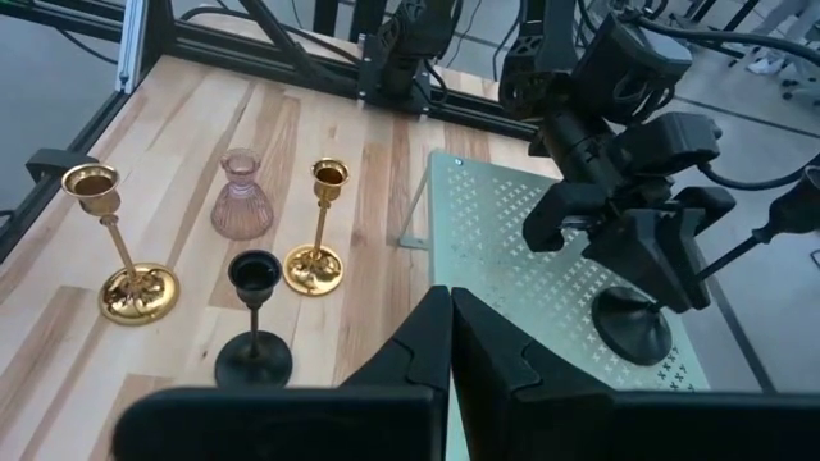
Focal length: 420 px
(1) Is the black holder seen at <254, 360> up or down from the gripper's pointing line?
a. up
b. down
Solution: b
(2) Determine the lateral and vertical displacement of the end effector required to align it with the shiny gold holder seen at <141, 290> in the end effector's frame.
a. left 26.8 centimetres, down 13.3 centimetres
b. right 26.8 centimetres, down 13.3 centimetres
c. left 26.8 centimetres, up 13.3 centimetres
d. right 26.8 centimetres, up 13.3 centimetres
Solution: a
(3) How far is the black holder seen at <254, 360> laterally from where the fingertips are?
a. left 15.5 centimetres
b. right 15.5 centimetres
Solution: a
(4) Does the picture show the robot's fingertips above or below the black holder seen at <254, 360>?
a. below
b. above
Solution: b
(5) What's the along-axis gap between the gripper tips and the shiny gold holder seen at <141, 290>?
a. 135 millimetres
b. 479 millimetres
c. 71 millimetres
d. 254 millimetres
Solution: d
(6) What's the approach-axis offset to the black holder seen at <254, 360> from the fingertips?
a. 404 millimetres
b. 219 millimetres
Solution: b
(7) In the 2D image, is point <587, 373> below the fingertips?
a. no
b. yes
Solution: b
